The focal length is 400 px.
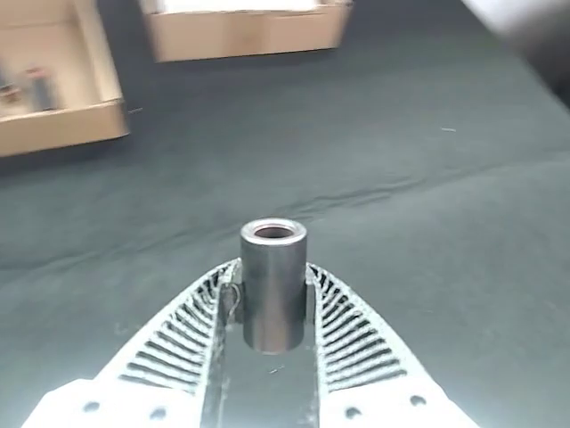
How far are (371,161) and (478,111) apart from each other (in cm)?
14.7

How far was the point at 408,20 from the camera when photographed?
48.5cm

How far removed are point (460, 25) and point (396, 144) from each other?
233 mm

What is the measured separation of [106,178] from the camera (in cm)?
31.6

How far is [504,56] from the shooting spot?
0.480m

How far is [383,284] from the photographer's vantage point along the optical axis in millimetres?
301

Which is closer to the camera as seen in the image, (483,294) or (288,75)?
(483,294)

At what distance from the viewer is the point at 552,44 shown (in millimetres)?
722

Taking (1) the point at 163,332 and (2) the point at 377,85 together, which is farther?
(2) the point at 377,85

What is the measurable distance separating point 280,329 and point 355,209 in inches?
8.83

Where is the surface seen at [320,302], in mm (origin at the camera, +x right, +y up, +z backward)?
(11, -26, -111)

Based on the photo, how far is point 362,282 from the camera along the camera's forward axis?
0.299 m

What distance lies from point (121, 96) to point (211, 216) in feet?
0.468

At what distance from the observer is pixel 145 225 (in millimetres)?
302

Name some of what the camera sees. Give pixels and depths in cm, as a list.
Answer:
- held sleeve (273, 293): 11.7 cm

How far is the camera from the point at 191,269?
0.289 m

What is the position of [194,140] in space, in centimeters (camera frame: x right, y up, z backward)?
(-7.4, 5.8, -34.6)
